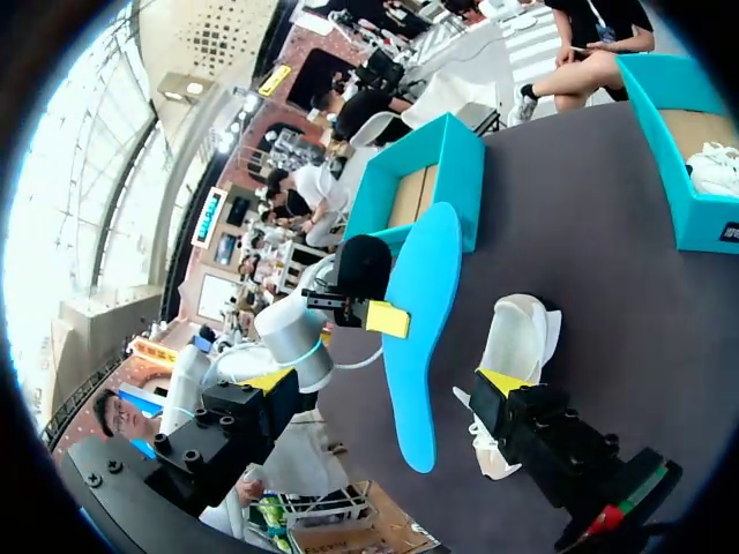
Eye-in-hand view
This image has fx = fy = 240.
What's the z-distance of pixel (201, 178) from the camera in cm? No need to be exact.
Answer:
484 centimetres
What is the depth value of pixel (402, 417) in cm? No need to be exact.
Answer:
21 centimetres
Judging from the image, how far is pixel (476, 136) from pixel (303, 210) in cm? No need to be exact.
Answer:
264 centimetres
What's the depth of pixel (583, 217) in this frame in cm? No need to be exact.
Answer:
30 centimetres
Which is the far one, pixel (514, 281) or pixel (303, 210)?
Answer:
pixel (303, 210)
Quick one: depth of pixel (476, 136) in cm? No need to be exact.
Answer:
49 centimetres
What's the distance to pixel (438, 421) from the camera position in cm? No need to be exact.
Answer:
43 centimetres
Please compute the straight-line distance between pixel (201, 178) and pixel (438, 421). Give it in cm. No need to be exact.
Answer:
756 centimetres
